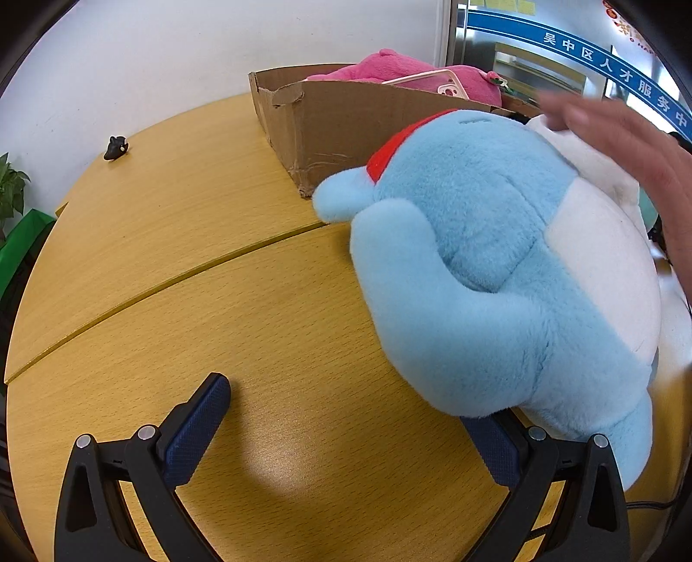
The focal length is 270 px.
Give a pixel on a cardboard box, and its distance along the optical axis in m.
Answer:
[341, 125], 0.148 m

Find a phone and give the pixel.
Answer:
[432, 81]

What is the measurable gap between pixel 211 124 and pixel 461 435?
58.7 centimetres

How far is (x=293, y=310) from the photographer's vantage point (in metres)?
0.144

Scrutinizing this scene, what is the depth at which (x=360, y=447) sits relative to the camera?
10.3 cm

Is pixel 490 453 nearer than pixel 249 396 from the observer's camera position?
Yes

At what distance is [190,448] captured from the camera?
2.78 inches

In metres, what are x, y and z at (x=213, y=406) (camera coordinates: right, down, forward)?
(-0.053, 0.044, 0.094)

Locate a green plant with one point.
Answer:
[12, 189]

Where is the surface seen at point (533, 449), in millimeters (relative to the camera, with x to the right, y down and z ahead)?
(56, 44, 54)

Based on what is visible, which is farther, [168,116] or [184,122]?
[168,116]

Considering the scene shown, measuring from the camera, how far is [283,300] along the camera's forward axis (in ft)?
0.484

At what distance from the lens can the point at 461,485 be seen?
0.089 m

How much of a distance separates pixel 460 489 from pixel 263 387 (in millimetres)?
105

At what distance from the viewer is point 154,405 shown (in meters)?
0.107

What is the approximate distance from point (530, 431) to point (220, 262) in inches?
7.43

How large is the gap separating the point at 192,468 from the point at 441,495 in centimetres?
10.1

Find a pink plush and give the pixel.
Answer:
(389, 65)

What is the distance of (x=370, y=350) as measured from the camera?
5.14 inches

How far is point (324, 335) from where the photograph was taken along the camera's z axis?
135 mm

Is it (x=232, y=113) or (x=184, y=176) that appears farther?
(x=232, y=113)
